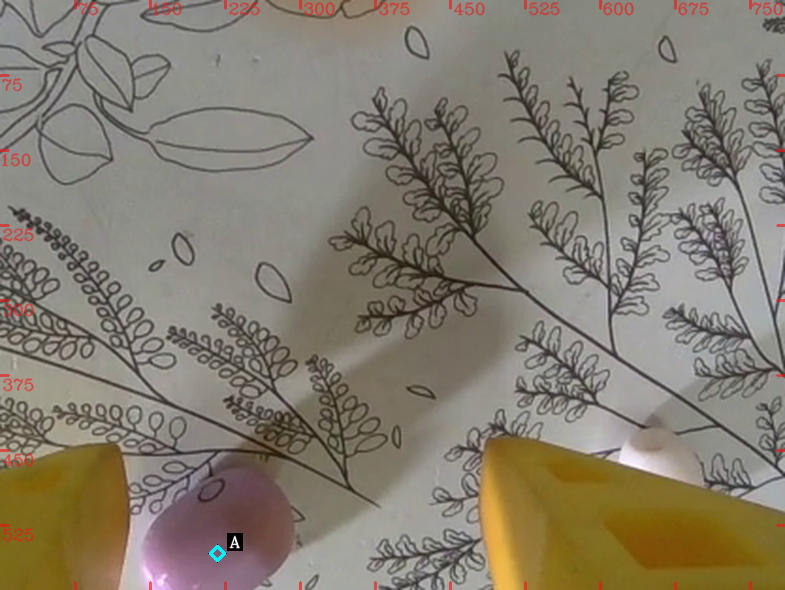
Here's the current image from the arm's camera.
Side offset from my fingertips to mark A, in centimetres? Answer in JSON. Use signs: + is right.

{"right_cm": -1.2}

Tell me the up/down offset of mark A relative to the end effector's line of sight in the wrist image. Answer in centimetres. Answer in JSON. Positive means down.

{"down_cm": 1.4}

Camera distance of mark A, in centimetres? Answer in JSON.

{"answer_cm": 9.9}

